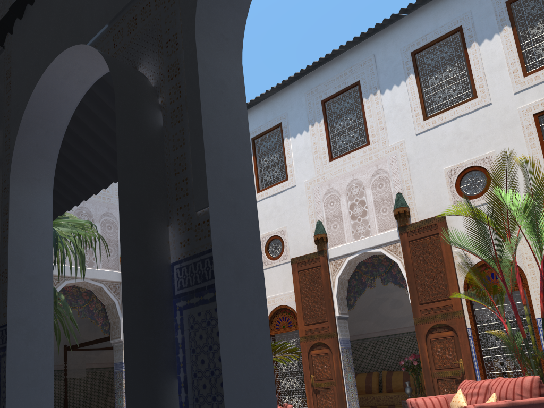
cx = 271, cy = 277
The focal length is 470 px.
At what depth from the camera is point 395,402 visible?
7300mm

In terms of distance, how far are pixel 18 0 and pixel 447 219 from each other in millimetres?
4669

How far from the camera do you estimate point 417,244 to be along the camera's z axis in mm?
5570

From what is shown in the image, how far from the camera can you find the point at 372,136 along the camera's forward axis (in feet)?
20.3

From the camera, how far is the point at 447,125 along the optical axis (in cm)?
554

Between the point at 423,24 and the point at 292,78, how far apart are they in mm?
2028

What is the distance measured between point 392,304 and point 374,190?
110 inches

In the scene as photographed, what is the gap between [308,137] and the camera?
22.5 ft

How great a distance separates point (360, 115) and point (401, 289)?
3186mm

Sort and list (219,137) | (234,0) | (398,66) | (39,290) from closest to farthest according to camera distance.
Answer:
(219,137), (234,0), (39,290), (398,66)

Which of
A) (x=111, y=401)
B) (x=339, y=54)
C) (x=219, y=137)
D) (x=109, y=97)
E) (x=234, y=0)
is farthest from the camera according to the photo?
(x=111, y=401)

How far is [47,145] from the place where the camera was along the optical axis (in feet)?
5.48

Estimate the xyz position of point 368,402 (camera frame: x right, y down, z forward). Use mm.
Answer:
(1581, 2045, 7588)

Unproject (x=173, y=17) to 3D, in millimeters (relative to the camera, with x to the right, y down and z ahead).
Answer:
(-280, -740, 1323)

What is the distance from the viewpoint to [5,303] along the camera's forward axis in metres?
1.88

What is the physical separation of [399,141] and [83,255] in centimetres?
403

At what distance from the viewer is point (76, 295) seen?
6207 mm

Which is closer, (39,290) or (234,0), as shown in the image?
(234,0)

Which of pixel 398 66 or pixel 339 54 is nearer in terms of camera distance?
pixel 398 66

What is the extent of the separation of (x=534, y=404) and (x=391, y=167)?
353cm

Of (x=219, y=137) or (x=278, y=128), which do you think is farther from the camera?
(x=278, y=128)

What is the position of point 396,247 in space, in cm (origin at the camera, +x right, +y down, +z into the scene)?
(155, -37, 580)

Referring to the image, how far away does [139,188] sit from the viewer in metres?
1.19
